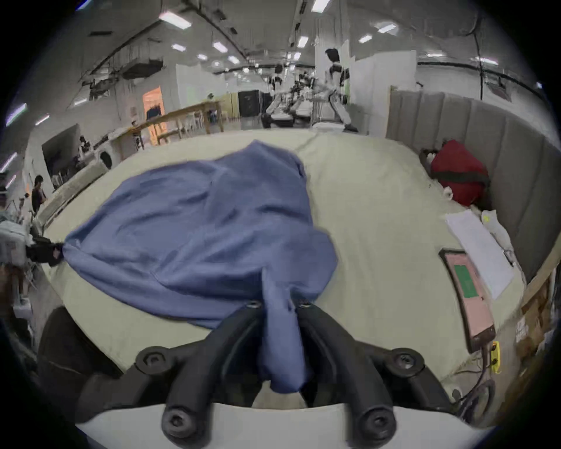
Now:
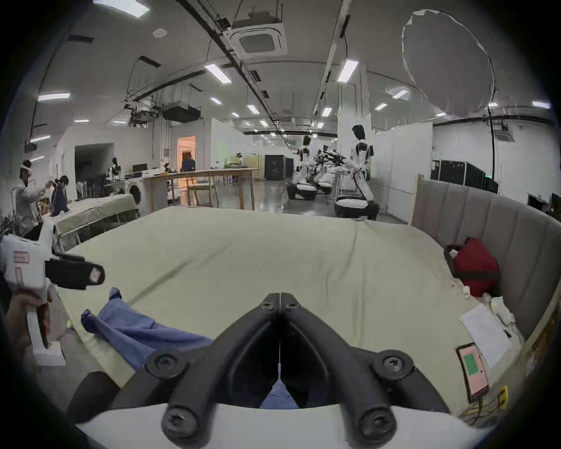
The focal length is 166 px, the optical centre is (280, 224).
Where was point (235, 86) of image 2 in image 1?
[197, 29]
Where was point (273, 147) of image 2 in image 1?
[248, 84]
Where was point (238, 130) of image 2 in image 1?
[207, 72]
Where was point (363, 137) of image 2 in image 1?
[337, 59]
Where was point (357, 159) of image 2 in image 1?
[332, 81]
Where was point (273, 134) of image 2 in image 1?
[245, 70]
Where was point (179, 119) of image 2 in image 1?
[141, 75]
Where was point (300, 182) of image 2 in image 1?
[274, 111]
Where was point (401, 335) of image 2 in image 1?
[347, 217]
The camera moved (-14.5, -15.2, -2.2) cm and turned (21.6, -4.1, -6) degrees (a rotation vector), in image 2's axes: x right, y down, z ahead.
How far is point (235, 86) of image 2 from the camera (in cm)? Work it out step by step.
Same point in image 1: (197, 29)
Lens distortion: too large to triangulate
Estimated depth ≈ 562.8 cm
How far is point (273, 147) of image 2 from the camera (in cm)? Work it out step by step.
Same point in image 1: (248, 84)
Lens distortion: too large to triangulate
Estimated depth ≈ 780.4 cm
